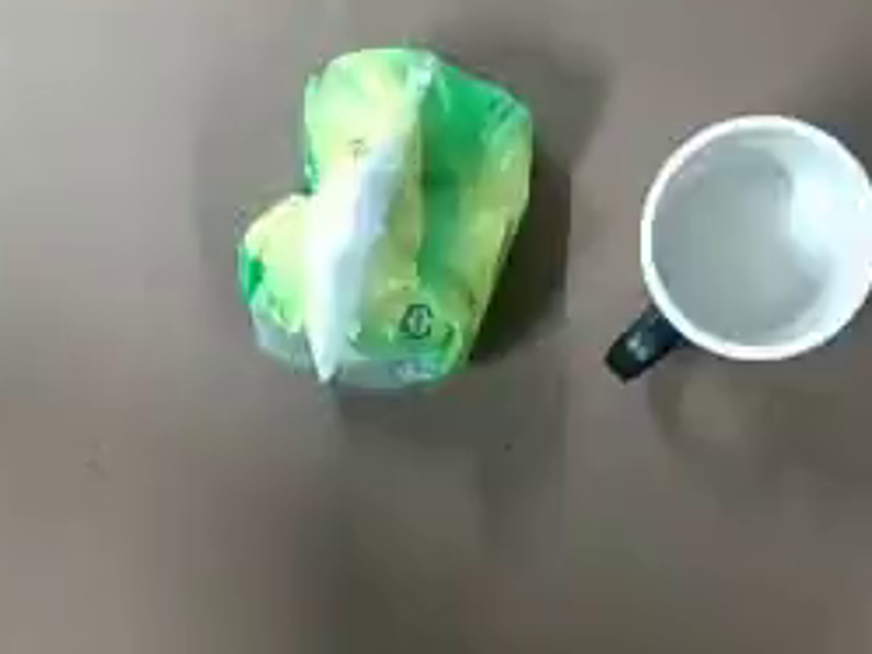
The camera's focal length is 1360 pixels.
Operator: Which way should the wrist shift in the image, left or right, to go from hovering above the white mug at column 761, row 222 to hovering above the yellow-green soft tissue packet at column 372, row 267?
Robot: left
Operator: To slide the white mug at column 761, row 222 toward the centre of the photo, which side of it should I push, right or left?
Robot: right
